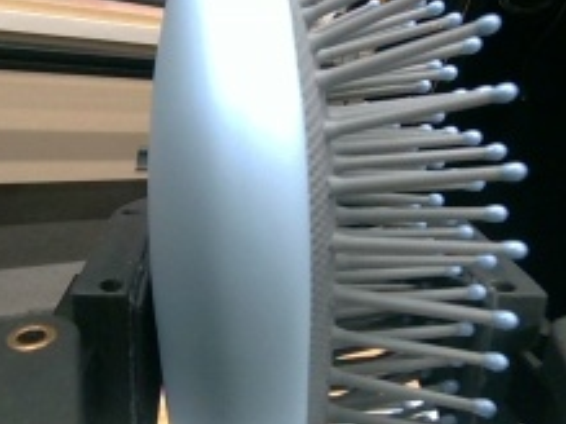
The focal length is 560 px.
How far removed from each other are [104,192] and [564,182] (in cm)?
142.6

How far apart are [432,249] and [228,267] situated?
0.033m

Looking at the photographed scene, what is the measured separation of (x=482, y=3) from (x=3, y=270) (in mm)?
1363

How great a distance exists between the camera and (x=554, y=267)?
1322 millimetres

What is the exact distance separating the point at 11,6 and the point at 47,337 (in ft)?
3.820

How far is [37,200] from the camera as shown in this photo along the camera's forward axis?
1.800 m

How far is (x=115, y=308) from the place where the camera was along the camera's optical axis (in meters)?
0.075

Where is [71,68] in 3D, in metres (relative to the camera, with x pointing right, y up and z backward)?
(-0.341, 0.231, -0.865)

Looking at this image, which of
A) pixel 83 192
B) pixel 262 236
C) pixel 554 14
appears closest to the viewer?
pixel 262 236

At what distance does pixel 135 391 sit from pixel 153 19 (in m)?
1.267

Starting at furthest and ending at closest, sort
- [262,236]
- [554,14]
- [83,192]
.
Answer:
[83,192] > [554,14] > [262,236]

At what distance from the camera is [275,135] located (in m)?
0.062

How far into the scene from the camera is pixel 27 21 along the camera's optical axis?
1024 millimetres

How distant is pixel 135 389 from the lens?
0.251ft

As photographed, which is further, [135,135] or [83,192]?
[83,192]

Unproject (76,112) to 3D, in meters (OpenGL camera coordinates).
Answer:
(-0.474, 0.228, -1.237)

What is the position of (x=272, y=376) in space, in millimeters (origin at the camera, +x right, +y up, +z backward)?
(-1, -19, -65)

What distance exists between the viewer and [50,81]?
1.167m

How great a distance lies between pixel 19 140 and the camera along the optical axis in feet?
3.935

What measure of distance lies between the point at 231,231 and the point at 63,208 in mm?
1884

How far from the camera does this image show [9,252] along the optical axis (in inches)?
59.90

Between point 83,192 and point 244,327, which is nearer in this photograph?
point 244,327

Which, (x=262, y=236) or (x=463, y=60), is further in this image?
(x=463, y=60)
